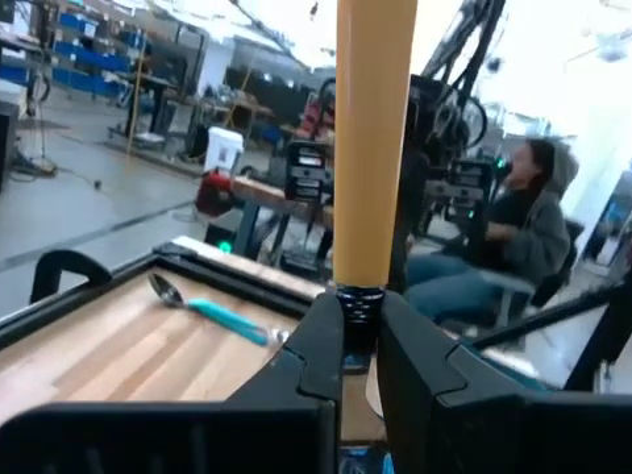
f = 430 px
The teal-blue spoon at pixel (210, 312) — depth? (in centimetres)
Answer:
The camera sees the teal-blue spoon at pixel (210, 312) at a depth of 62.9 centimetres.
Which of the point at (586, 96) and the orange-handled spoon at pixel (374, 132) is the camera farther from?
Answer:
Of the point at (586, 96) and the orange-handled spoon at pixel (374, 132), the one farther from the camera is the point at (586, 96).
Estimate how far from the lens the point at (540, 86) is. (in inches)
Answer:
The estimated depth of the point at (540, 86) from the camera is 181.0 inches.
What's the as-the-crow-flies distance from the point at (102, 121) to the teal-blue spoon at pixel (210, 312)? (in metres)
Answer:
The straight-line distance between the point at (102, 121) and the teal-blue spoon at pixel (210, 312) is 5.512 metres.
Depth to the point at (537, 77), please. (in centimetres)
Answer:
Seen from the camera, the point at (537, 77) lies at a depth of 457.3 centimetres.
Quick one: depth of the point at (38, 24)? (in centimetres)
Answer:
The point at (38, 24) sits 438.7 centimetres from the camera.
